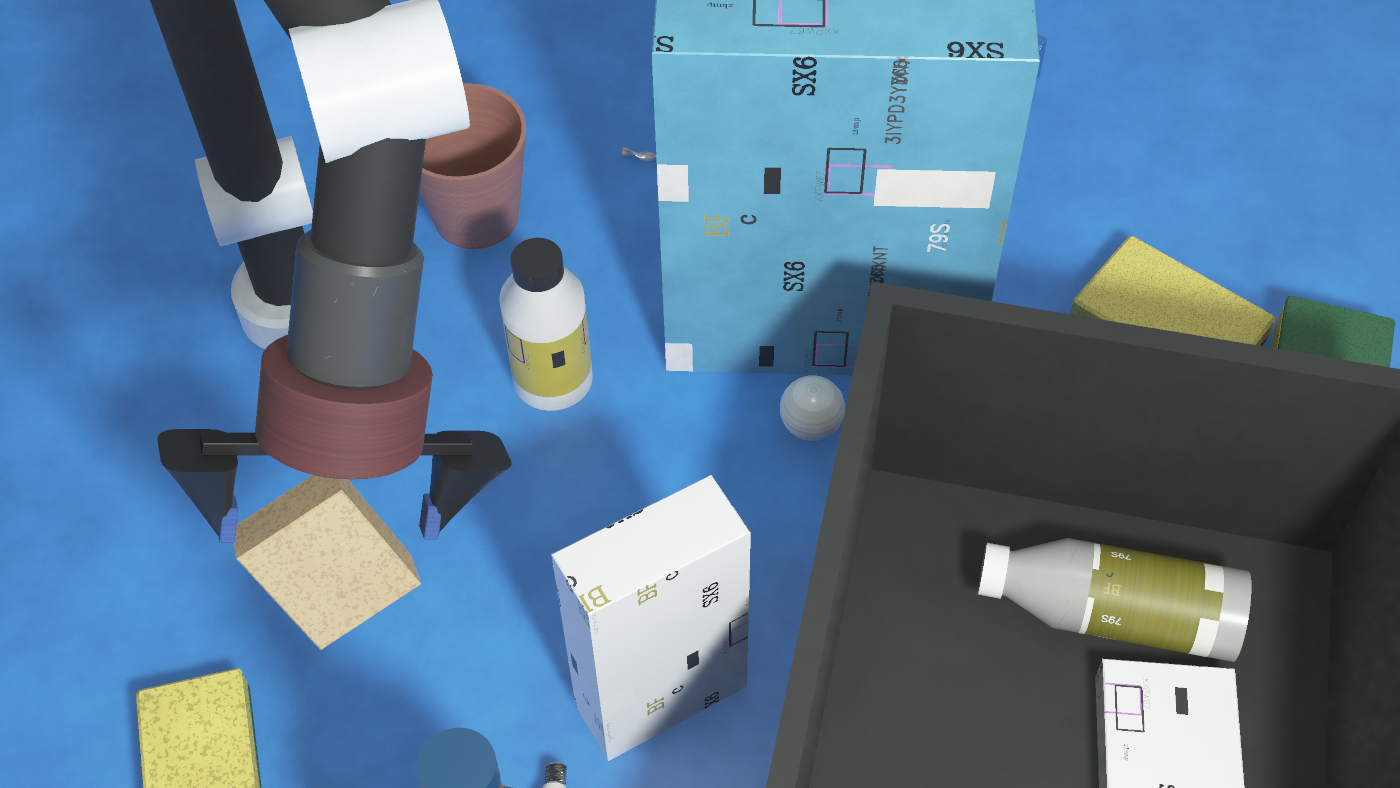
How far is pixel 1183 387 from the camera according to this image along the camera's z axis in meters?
0.979

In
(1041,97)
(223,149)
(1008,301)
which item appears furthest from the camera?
(1041,97)

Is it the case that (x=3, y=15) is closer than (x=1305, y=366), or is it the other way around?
(x=1305, y=366)

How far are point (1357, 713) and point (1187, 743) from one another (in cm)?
8.9

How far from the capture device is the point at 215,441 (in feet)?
2.503

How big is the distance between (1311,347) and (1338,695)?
0.229m

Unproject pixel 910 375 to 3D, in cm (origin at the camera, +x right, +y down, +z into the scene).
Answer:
(11.8, -1.0, 102.4)

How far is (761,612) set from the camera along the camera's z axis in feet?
3.486

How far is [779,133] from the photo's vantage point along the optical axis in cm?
97.1

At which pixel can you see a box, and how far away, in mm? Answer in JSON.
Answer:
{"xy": [656, 615], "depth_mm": 905}

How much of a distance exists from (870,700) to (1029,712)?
0.089m

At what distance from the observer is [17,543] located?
109.4cm

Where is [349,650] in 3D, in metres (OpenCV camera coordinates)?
(-0.201, 0.147, 1.052)

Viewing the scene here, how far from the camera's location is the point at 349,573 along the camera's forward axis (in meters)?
0.803

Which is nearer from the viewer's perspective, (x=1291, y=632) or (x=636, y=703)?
(x=636, y=703)

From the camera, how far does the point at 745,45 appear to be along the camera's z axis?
927 mm

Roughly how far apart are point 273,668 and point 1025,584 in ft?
1.408

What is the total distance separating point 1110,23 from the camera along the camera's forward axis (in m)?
1.326
